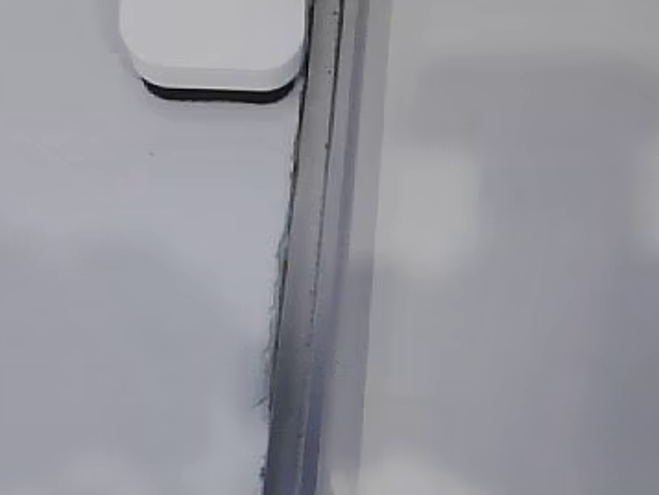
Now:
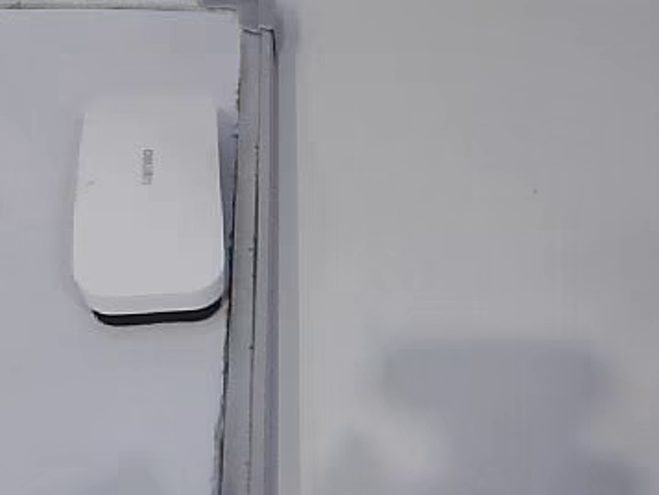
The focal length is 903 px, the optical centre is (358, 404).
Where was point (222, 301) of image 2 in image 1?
[296, 82]
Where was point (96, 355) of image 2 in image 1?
[146, 136]
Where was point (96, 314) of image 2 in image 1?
[148, 85]
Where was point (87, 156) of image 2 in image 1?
out of view
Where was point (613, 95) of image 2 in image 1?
out of view
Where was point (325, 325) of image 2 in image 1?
[416, 124]
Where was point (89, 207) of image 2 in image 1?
out of view
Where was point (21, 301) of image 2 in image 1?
[59, 56]
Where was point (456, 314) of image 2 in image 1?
[574, 125]
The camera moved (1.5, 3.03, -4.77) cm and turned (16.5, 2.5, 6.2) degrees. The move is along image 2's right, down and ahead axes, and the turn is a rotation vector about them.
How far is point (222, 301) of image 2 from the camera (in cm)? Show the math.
Match in image 1: (296, 82)
Lens distortion: small
Without the rotation = (296, 82) rotated by (-16.5, -2.5, -6.2) degrees = (242, 364)
Parallax in y = 364 - 301 = 63 px
Pixels from centre = 364 - 404 = -40 px
Depth = (focal length · move down - pixels from centre · move ahead) / parallax = (903 · 3.03 - (-40) · (-4.77)) / 63 = (2736.09 - 190.8) / 63 = 2545.29 / 63 = 40.4 cm
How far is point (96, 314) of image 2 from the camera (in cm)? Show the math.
Match in image 1: (148, 85)
Lens distortion: small
Without the rotation = (148, 85) rotated by (-16.5, -2.5, -6.2) degrees = (100, 380)
Parallax in y = 380 - 314 = 66 px
Pixels from centre = 380 - 404 = -24 px
Depth = (focal length · move down - pixels from centre · move ahead) / parallax = (903 · 3.03 - (-24) · (-4.77)) / 66 = (2736.09 - 114.48) / 66 = 2621.61 / 66 = 39.7 cm
